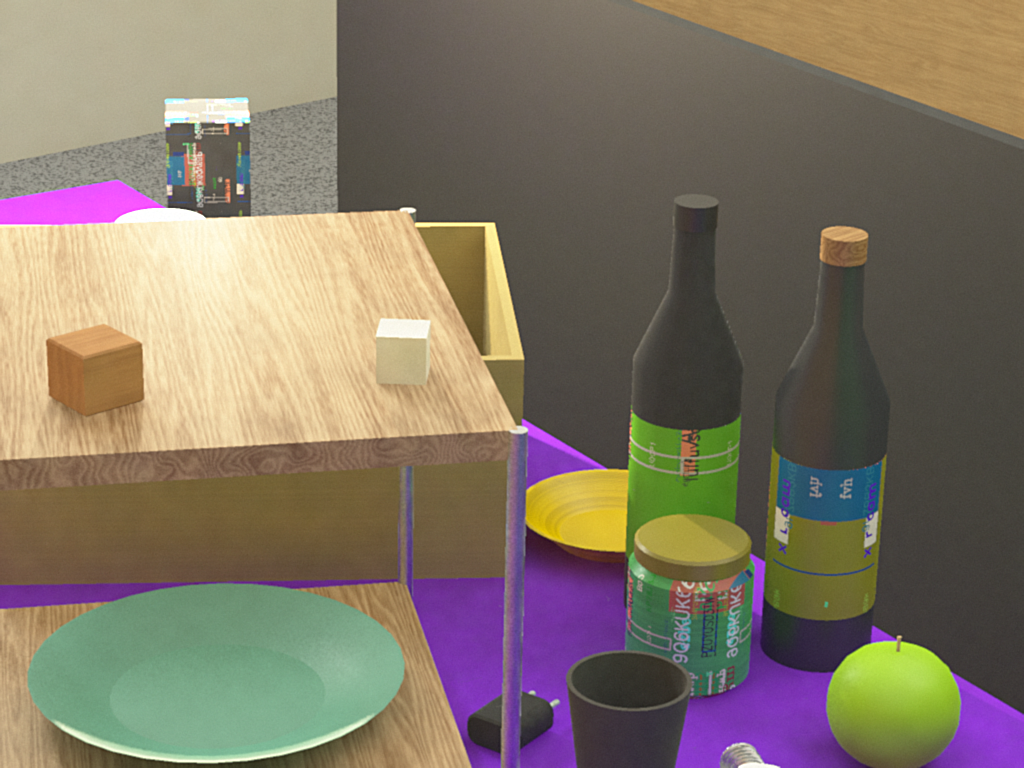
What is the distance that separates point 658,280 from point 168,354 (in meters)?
1.010

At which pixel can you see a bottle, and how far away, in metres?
(827,477), 1.727 metres

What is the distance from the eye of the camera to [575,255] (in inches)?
100.81

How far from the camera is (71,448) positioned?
4.514 feet

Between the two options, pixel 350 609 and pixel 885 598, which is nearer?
pixel 350 609

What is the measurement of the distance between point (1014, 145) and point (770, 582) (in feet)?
1.494

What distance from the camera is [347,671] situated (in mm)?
1713

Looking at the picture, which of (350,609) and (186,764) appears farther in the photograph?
(350,609)

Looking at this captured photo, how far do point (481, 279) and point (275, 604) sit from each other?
0.442 metres

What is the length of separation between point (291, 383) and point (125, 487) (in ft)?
1.394

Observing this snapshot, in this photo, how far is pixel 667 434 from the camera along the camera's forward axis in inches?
70.33

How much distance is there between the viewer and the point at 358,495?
1.873 m

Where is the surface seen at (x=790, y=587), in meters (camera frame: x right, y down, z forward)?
(0.187, 0.137, 1.766)

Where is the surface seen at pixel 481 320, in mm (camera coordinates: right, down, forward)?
(-25, -52, 2143)

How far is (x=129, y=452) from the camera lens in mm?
1373

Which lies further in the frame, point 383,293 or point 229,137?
point 229,137

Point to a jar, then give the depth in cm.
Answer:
(693, 598), 170.9 cm

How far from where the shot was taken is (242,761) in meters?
1.622

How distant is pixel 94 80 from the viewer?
5407 mm
